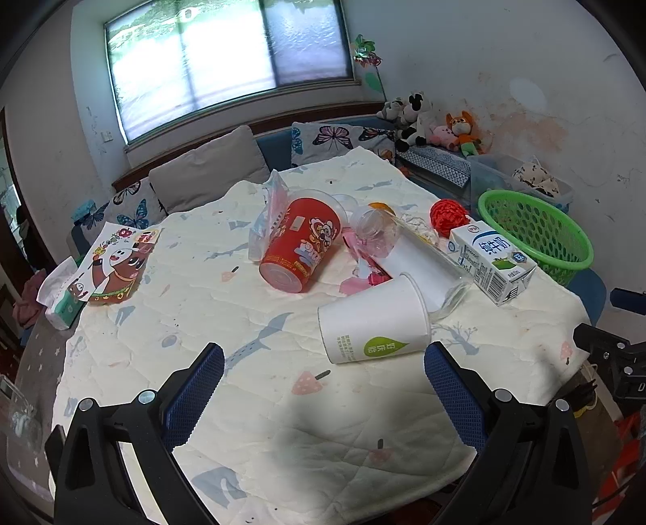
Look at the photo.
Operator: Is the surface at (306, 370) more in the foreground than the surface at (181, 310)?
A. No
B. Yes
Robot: B
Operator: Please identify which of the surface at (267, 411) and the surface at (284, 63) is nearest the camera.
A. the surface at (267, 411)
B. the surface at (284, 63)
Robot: A
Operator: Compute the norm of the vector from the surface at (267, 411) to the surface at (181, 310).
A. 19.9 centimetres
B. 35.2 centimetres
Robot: A
